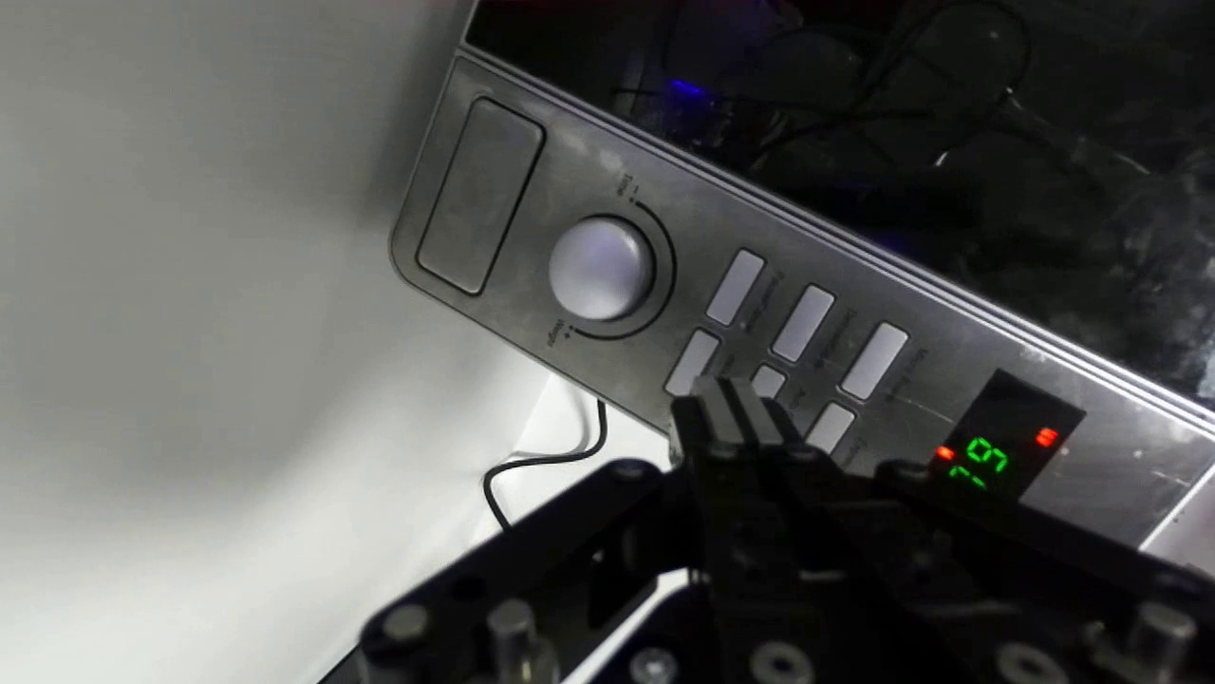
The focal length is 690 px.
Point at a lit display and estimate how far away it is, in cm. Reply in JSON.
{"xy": [1007, 436], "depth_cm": 18.7}
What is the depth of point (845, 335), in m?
0.196
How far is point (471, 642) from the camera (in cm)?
8.4
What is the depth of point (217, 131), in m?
0.178
